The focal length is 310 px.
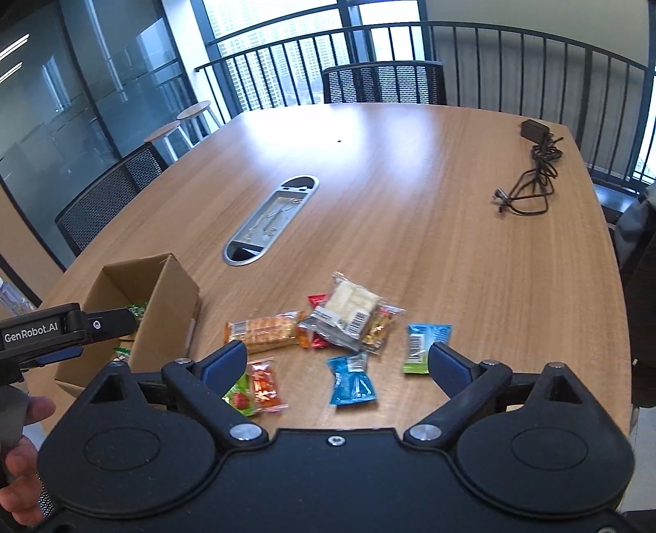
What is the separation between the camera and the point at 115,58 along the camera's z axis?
134.2 cm

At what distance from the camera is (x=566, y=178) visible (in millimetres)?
465

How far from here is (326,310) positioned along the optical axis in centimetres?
33.5

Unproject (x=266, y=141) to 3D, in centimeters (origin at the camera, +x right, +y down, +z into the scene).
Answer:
(-19.7, -37.4, 80.5)

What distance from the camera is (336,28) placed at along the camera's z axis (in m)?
1.461

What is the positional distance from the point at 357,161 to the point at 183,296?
43.6 cm

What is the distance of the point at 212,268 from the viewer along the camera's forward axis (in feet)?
1.578

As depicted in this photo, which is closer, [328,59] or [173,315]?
[173,315]

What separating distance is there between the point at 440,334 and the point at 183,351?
0.308 meters

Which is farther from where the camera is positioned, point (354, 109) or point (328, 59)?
point (328, 59)

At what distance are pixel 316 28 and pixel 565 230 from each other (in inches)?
77.45

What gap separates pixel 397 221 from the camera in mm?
465

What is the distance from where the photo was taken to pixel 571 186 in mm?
448

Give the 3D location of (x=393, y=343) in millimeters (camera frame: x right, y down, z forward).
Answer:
(65, 79, 332)

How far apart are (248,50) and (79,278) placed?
1876 millimetres

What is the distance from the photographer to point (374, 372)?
314 millimetres

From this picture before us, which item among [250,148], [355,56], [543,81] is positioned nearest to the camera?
[250,148]

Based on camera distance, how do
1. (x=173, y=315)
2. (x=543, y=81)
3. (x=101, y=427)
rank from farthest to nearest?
1. (x=543, y=81)
2. (x=173, y=315)
3. (x=101, y=427)

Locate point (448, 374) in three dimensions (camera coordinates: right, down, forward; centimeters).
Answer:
(4.3, 3.9, 10.7)

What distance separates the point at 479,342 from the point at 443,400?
7.9 cm

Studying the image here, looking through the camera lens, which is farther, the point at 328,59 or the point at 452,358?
the point at 328,59

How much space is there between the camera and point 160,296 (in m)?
0.324

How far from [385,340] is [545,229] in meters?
0.313
